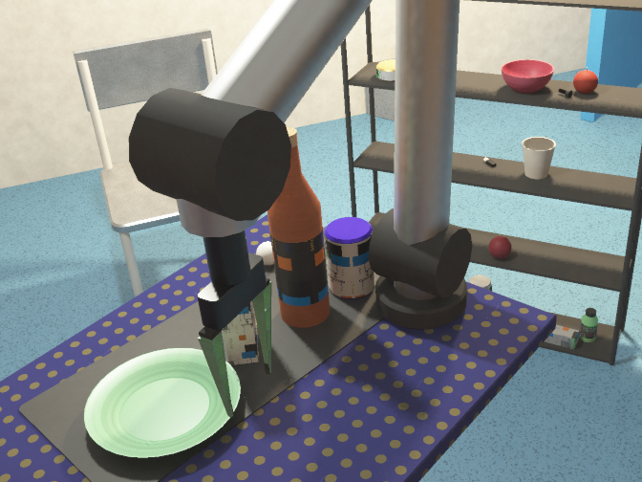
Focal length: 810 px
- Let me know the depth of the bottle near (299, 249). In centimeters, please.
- 112.8 cm
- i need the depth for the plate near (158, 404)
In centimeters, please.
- 108.1 cm
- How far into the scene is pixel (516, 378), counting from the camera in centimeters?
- 230.4 cm
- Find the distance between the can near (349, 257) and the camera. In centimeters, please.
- 120.6 cm
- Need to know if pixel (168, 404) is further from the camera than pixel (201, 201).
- yes
